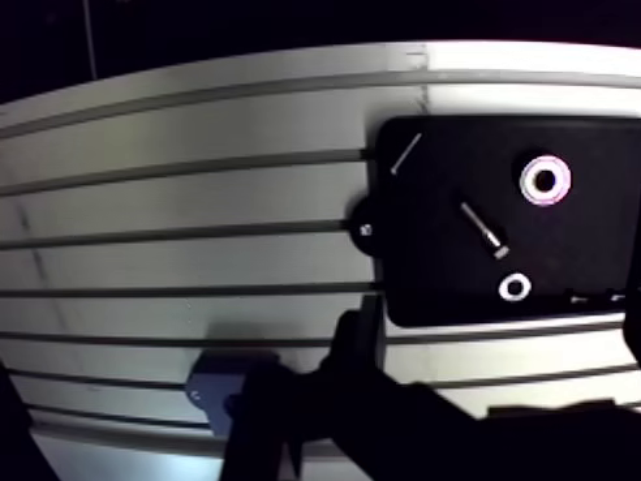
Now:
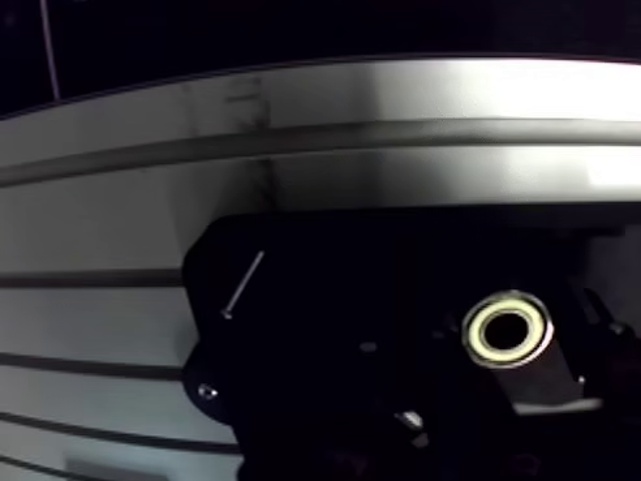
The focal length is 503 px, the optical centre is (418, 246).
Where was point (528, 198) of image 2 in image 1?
[555, 112]
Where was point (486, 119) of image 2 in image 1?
[535, 71]
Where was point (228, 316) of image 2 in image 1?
[394, 171]
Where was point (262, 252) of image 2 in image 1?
[420, 133]
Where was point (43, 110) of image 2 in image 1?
[281, 50]
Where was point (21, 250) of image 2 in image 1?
[236, 141]
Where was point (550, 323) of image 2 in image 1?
[568, 177]
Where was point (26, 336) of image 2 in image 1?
[217, 209]
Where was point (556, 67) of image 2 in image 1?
[569, 47]
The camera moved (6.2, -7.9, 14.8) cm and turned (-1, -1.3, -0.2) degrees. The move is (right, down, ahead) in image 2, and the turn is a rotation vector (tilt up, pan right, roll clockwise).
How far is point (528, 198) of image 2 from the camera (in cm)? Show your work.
Same point in image 1: (555, 112)
Lens distortion: too large to triangulate
Depth by eye ≈ 16.9 cm
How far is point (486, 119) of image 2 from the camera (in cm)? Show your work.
Same point in image 1: (535, 71)
Lens distortion: too large to triangulate
Depth by eye ≈ 15.7 cm
